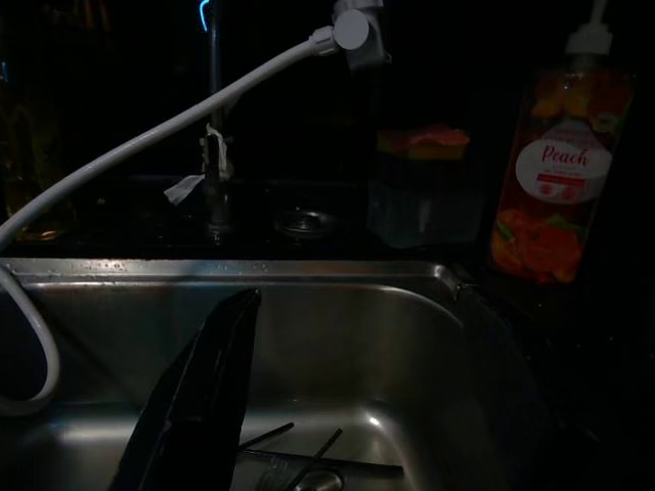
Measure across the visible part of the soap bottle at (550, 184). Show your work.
Actual size ≈ 24.3 cm
Edges: (522, 276), (602, 24)
Size in pixels = √((602 - 522)² + (276 - 24)²) = 264 px
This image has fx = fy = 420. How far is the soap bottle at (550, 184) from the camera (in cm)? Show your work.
Distance = focal length · actual size / size in pixels = 420 · 24.3 / 264 = 38.7 cm
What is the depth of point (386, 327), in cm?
48.5
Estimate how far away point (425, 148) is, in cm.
45.1
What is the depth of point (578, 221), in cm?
40.1
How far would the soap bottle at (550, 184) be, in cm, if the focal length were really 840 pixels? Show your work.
Distance = focal length · actual size / size in pixels = 840 · 24.3 / 264 = 77.3 cm
